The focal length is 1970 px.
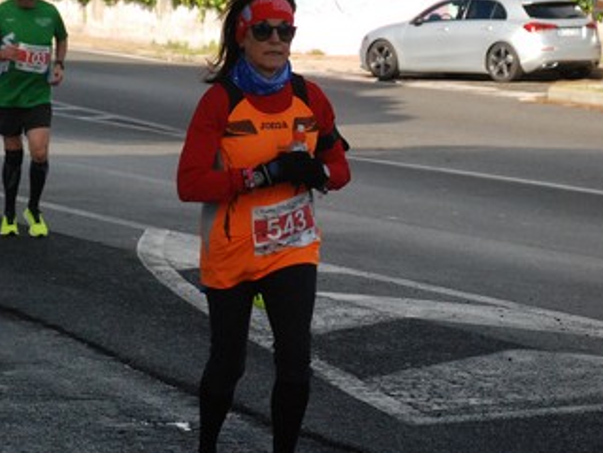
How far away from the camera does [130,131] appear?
22593mm

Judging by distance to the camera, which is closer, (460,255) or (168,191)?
(460,255)

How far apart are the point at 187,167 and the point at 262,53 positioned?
42cm

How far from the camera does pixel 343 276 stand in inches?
442

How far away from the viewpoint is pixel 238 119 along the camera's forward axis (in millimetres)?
6105

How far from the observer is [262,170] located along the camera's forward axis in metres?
5.98

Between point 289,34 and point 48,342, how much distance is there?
10.9 feet

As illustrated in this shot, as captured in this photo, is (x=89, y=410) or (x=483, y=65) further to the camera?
(x=483, y=65)

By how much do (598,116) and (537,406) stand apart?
18726mm

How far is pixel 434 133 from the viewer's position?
75.3ft

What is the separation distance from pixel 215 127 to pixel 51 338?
3268 millimetres

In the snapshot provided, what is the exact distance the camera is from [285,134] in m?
6.14

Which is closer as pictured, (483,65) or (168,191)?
(168,191)

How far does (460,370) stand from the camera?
841 cm

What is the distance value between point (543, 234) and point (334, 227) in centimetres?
147

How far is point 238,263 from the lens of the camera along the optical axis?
19.9 ft

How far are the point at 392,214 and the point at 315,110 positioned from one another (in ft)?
28.3

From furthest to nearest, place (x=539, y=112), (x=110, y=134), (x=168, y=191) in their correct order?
(x=539, y=112) > (x=110, y=134) > (x=168, y=191)

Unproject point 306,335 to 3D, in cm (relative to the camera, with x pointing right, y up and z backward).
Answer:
(1, -34, -613)

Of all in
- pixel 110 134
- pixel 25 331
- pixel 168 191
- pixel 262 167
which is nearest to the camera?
pixel 262 167

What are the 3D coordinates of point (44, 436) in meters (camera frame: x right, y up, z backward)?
(-0.92, -0.75, -7.10)

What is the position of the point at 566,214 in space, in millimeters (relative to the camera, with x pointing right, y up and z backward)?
(2028, 94, -15069)

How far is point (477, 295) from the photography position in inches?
422
